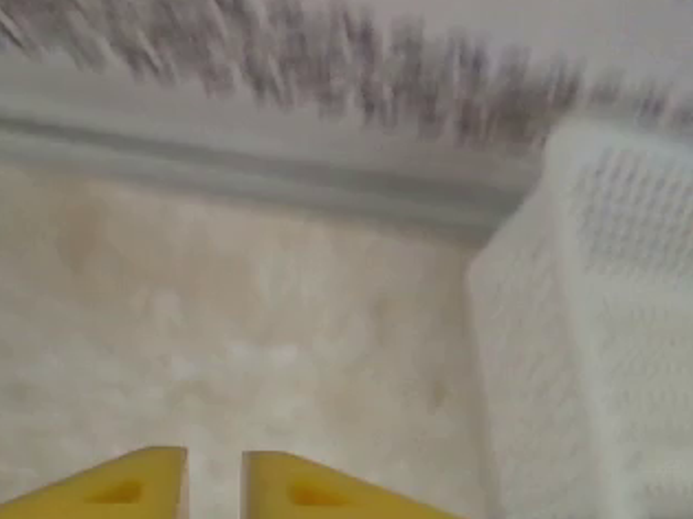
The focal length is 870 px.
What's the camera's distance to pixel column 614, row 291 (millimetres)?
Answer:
526
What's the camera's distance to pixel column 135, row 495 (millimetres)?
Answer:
79
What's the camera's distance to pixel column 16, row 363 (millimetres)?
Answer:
323
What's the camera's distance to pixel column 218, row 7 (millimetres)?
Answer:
318
